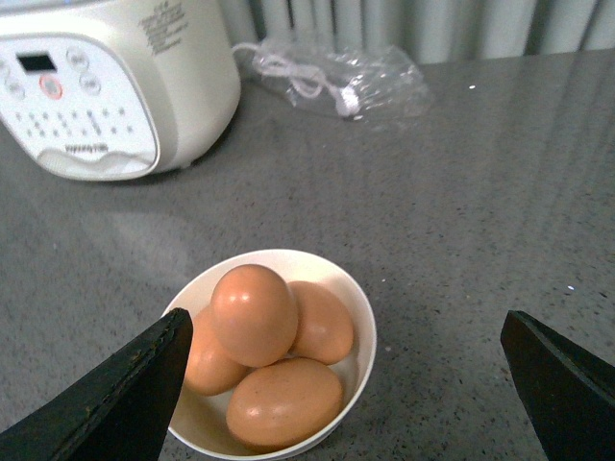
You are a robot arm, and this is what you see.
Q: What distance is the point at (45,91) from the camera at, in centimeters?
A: 31.5 centimeters.
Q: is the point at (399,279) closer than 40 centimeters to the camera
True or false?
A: True.
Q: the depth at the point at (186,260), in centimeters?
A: 31.0 centimeters.
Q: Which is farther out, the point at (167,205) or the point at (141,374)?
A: The point at (167,205).
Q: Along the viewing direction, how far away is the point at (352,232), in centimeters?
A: 31.1 centimeters.
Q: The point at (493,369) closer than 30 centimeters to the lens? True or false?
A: True.
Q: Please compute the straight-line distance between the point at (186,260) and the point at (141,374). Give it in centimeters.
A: 24.3 centimeters.
